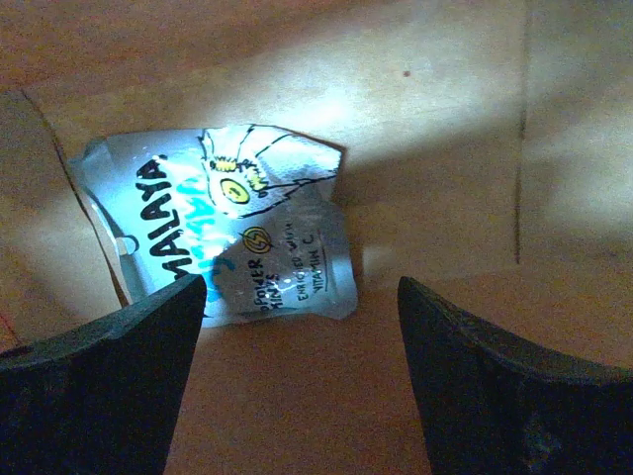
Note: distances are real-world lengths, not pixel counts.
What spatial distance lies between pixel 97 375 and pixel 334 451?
0.374ft

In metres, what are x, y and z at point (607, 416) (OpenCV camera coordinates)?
(0.036, 0.022, 0.048)

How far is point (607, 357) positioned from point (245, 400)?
0.492 feet

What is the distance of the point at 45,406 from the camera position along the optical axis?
6.6 centimetres

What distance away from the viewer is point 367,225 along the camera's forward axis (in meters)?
0.156

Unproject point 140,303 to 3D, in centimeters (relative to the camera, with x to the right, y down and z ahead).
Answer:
(-5.1, 1.9, 11.4)

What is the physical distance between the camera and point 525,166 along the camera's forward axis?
14.1 centimetres

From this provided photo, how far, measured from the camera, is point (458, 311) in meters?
0.106

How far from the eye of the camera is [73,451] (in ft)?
0.244

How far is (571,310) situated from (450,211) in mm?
65

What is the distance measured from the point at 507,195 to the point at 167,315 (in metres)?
0.128

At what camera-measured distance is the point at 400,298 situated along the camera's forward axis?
0.511 feet

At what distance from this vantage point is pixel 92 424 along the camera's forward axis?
0.080 m

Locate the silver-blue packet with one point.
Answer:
(237, 237)

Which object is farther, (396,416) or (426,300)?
(396,416)

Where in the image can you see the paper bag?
(267, 213)

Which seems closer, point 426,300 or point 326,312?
point 426,300

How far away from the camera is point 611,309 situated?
15.3 centimetres

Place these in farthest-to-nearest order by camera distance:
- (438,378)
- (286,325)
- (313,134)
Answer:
(286,325)
(313,134)
(438,378)
